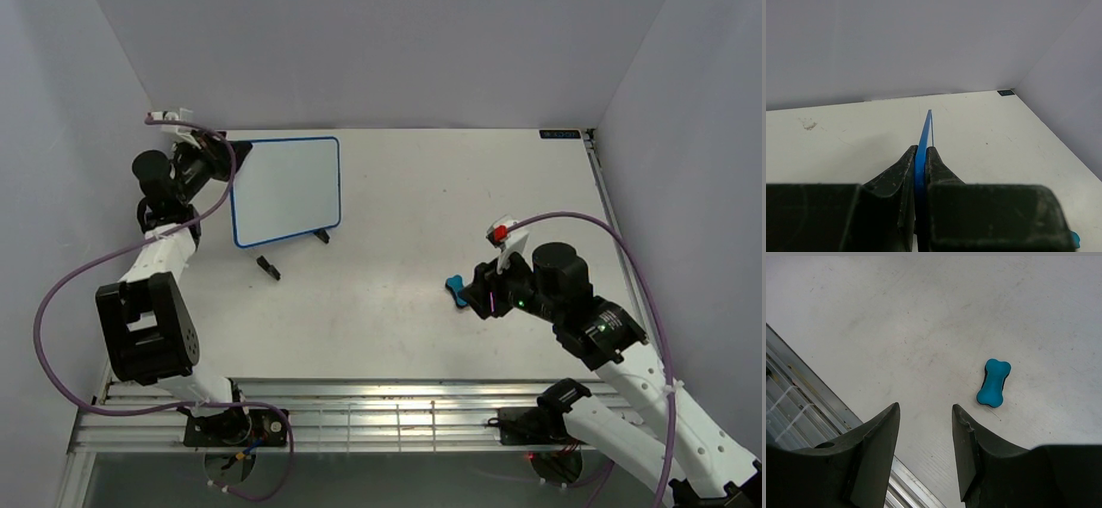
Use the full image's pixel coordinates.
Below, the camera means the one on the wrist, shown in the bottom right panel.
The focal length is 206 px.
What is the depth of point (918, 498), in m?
0.323
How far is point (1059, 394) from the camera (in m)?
0.314
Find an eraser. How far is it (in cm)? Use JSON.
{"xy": [994, 382], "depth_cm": 31.2}
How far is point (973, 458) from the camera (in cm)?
7.3
